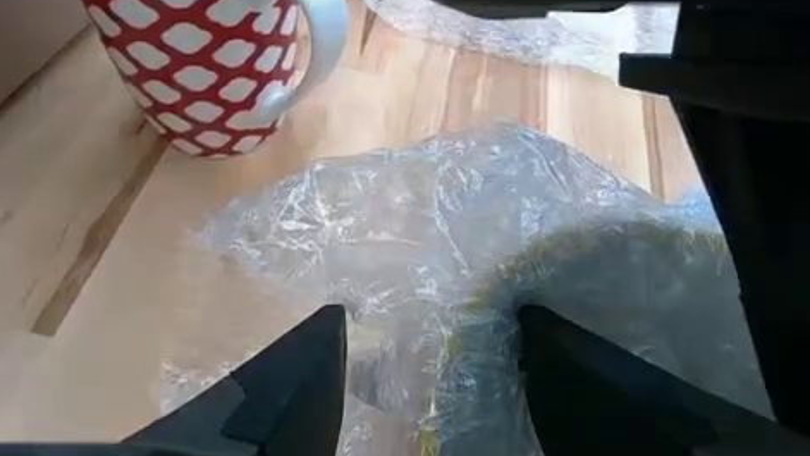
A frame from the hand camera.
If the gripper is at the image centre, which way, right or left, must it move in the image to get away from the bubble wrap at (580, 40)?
Left.
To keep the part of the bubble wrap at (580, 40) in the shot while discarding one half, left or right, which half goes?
Left.
